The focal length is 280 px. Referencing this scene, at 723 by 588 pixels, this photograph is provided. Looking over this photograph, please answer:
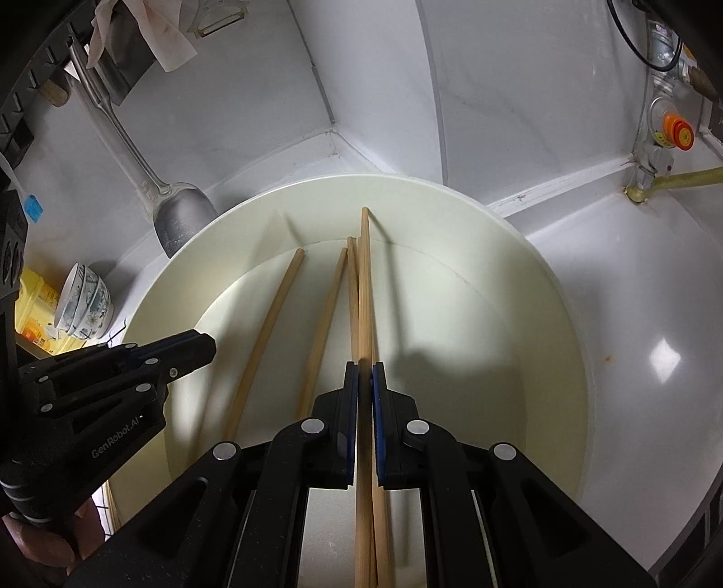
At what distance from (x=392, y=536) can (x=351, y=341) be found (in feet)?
0.39

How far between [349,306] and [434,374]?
71mm

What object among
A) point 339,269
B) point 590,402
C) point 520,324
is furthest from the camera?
point 339,269

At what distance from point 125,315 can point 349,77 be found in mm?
434

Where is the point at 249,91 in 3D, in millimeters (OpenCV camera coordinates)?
(-143, -275, 249)

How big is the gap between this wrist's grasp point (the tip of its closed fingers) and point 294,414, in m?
0.06

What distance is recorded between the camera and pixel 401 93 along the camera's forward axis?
5.31 inches

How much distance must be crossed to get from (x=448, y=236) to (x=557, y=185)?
134 mm

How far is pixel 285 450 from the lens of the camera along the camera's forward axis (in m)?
0.07

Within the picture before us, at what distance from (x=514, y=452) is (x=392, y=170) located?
236 millimetres

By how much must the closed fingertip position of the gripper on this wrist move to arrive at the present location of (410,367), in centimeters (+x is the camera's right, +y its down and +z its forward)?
(2.6, -0.3, 2.6)

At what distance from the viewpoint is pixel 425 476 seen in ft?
0.21

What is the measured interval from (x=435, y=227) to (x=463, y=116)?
0.237ft

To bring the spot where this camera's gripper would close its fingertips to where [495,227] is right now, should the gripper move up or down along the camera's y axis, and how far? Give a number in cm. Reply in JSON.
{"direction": "up", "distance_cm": 7.8}

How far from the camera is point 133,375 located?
91 mm

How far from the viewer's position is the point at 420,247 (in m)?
0.19

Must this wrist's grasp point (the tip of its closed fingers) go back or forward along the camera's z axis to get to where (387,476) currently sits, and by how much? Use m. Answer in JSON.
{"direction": "back", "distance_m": 0.064}

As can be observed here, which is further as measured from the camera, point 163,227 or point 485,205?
point 163,227

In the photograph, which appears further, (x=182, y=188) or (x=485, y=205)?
(x=182, y=188)

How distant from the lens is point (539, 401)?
112 millimetres

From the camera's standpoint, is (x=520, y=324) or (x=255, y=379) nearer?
(x=520, y=324)

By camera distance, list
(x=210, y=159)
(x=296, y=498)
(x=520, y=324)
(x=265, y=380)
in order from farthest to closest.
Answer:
(x=210, y=159) → (x=265, y=380) → (x=520, y=324) → (x=296, y=498)

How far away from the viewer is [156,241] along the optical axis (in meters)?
0.34

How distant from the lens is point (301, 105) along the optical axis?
29.3 centimetres

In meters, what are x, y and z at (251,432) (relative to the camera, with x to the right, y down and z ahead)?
(-0.072, 0.079, 0.156)

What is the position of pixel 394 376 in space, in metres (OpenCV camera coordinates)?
(0.018, 0.038, 0.155)

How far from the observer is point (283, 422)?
155mm
